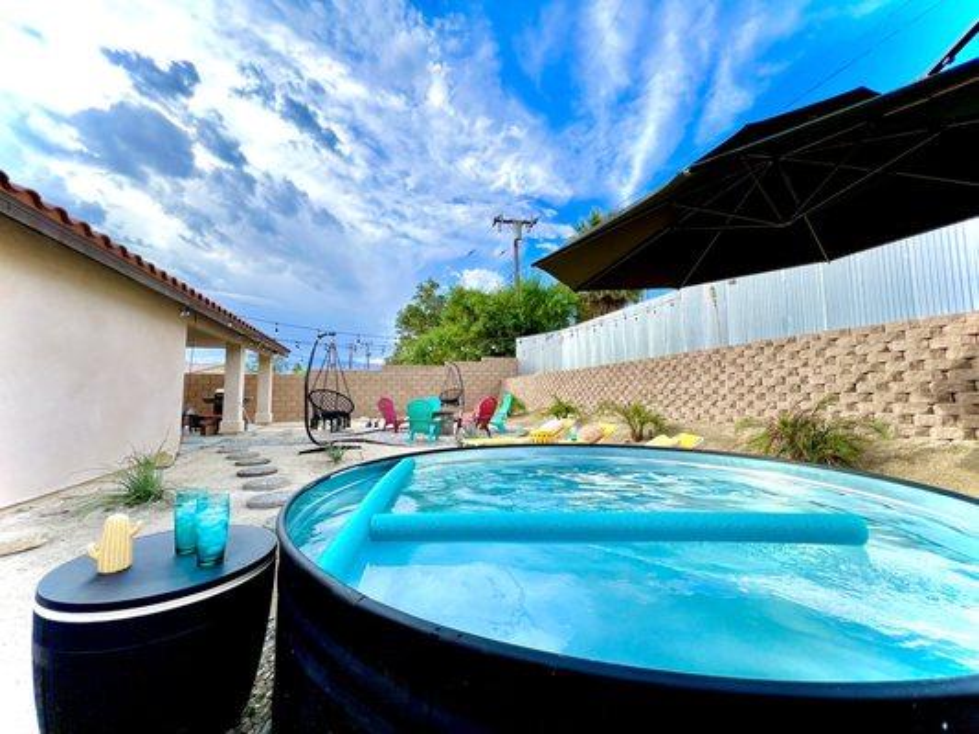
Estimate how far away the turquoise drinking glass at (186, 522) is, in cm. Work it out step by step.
Opposite edges: (190, 489), (180, 556)
True span ≈ 21.6 cm
Apparent span = √((190 - 180)² + (556 - 489)²) = 68 px
Focal length ≈ 440 px
Distance = focal length × true span / apparent span = 440 × 21.6 / 68 = 139.8 cm
